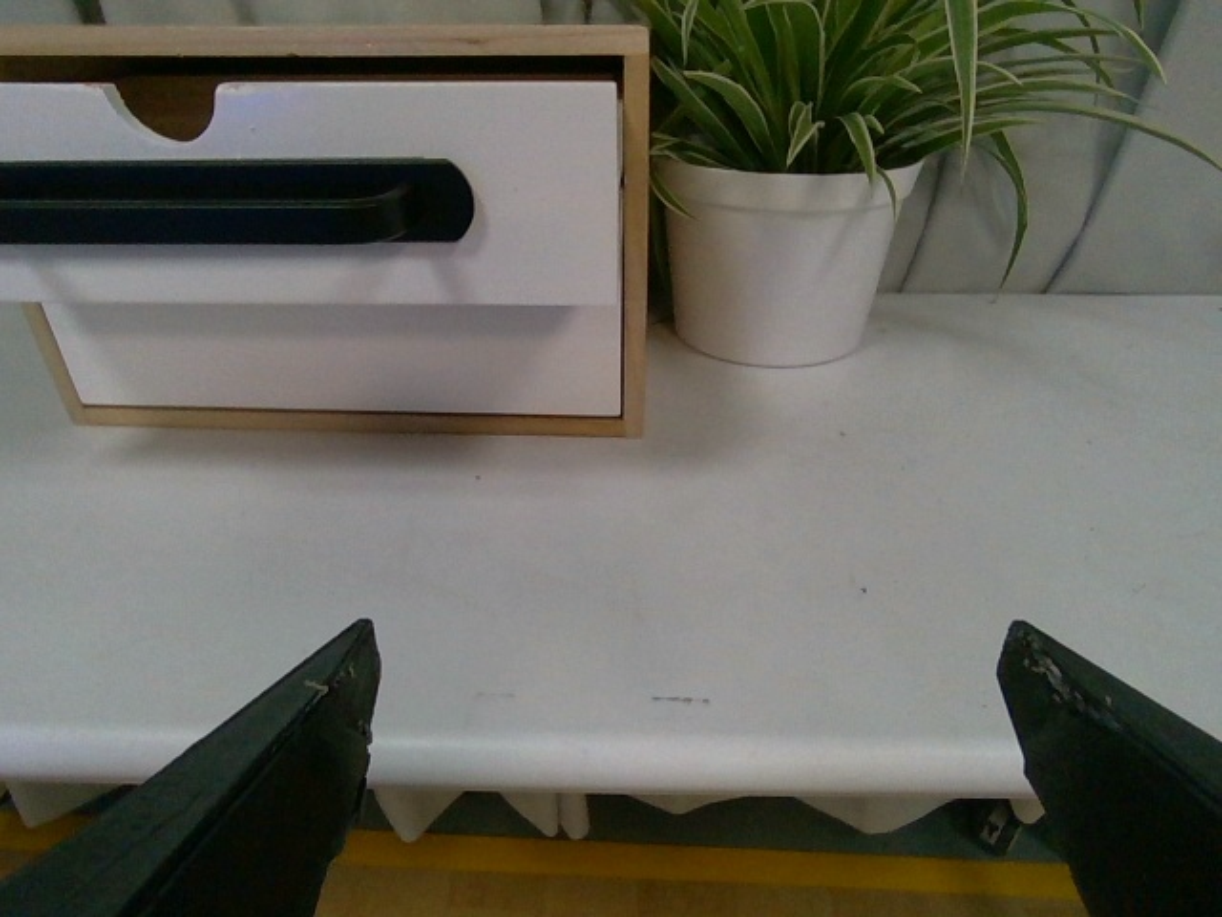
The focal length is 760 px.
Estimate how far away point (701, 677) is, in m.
0.29
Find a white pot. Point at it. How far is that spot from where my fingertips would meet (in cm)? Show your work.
Where the fingertips would meet: pixel (671, 638), depth ≈ 10.0 cm
White pot: pixel (778, 256), depth ≈ 47.7 cm
Ahead = object depth - fingertip depth = 47.7 - 10.0 = 37.7 cm
Right of the fingertips ≈ 9.7 cm
Down from the fingertips ≈ -15.5 cm
Distance = √(ahead² + right² + down²) = √(37.7² + 9.7² + (-15.5)²) = 41.9 cm
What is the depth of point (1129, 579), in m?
0.34
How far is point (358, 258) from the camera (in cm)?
28.8
